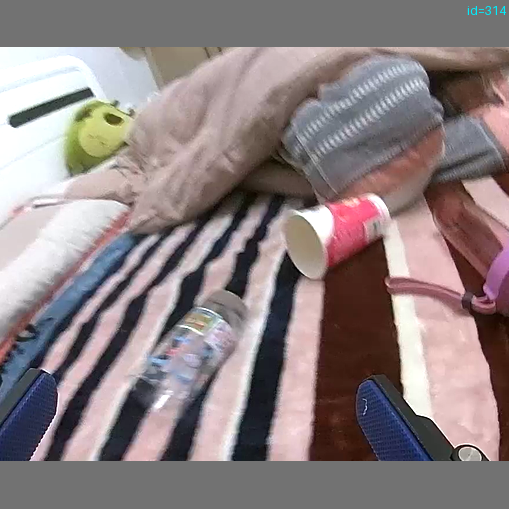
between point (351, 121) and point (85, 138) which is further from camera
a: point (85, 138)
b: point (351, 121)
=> a
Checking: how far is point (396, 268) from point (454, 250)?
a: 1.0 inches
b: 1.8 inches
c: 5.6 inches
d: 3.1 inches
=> d
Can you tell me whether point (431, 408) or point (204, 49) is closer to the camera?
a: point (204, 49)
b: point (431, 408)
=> b
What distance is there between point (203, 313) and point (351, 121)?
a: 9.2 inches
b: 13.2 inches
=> b
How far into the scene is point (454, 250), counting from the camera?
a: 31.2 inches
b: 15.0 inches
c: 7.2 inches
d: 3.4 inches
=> b
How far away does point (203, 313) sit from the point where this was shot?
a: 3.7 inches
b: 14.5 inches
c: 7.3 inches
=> b
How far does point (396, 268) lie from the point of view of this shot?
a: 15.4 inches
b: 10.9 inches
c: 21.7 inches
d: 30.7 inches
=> a
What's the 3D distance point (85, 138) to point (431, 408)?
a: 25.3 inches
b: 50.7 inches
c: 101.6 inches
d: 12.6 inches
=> b
